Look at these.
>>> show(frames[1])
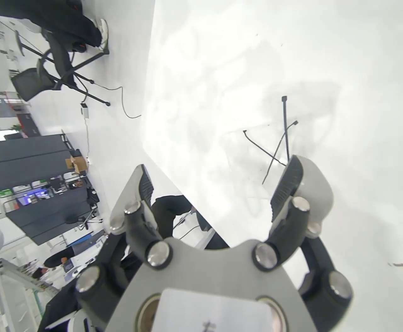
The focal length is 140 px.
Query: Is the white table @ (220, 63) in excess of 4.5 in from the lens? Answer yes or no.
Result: Yes.
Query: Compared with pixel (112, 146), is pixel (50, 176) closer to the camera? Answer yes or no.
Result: No.
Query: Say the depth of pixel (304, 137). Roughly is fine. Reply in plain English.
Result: It's about 7 in away.
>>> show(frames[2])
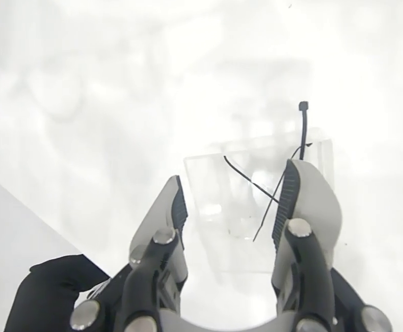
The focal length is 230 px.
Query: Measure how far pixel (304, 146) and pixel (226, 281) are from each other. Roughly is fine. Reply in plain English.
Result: Approximately 6 in.
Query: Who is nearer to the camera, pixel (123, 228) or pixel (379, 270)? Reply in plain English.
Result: It's pixel (379, 270).
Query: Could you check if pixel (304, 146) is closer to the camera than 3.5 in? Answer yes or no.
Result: No.
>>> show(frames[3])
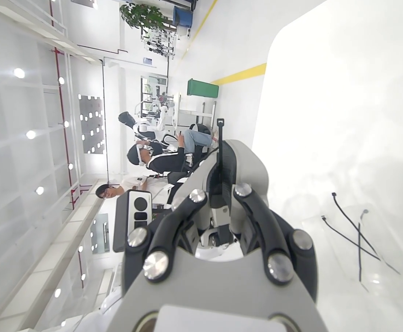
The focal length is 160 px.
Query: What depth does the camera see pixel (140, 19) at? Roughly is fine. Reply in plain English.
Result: 171 in.
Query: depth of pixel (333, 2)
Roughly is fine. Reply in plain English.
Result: 9 in.
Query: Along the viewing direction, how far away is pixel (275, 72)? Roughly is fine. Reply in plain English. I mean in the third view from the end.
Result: Roughly 7 in from the viewpoint.
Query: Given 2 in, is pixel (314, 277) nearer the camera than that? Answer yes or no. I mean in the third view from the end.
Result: No.
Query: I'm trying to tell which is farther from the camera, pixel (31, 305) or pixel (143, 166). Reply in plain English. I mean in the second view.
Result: Pixel (31, 305) is the more distant one.
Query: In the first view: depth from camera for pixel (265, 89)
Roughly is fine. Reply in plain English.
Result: That's 7 in.
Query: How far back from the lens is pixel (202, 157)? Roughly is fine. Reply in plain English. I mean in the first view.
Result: Its depth is about 11 in.
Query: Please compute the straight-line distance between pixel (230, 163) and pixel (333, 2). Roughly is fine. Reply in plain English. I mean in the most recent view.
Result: approx 14 in
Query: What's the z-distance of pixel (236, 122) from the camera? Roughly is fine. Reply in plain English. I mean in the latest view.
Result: It's 77 in away.
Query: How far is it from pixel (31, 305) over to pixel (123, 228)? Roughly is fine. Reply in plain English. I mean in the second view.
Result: About 30 in.
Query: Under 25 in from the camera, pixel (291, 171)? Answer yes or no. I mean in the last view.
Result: Yes.
